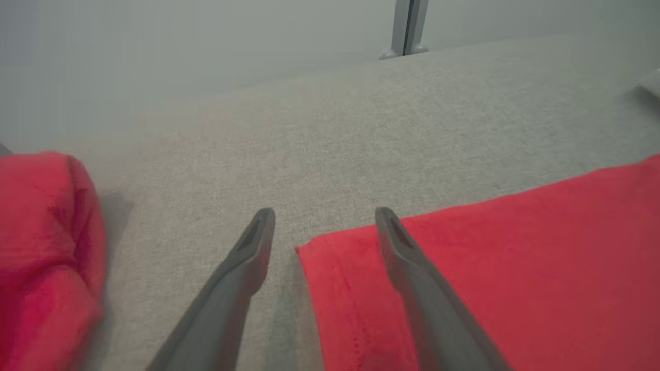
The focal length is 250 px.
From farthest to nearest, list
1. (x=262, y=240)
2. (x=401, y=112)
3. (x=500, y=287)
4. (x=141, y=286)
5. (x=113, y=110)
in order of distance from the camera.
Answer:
(x=113, y=110)
(x=401, y=112)
(x=141, y=286)
(x=500, y=287)
(x=262, y=240)

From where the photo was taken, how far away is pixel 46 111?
490 millimetres

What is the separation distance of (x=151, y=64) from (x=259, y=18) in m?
0.225

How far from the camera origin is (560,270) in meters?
0.112

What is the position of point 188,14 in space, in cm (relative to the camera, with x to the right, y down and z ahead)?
(-24.0, -28.4, 42.6)

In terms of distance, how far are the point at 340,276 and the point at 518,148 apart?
145mm

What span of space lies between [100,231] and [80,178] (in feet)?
0.107

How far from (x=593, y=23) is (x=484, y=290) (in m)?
0.814

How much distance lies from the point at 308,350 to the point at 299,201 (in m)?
0.078

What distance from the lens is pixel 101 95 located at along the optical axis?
497 millimetres

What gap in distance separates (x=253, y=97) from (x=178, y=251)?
0.165 metres

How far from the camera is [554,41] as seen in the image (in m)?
0.272

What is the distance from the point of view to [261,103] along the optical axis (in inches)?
9.56

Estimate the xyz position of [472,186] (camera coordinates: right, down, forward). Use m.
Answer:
(0.084, 0.004, 0.149)

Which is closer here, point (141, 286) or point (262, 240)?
point (262, 240)

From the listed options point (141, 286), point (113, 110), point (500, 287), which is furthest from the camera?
point (113, 110)

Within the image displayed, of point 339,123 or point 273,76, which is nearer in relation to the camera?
point 339,123

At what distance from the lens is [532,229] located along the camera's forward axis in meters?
0.125

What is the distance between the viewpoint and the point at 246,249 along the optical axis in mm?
81

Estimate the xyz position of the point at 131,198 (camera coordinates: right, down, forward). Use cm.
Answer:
(-13.9, 1.3, 17.7)

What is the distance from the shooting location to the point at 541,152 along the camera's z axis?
0.527 ft

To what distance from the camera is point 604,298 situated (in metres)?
0.102

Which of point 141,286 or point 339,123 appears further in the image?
point 339,123
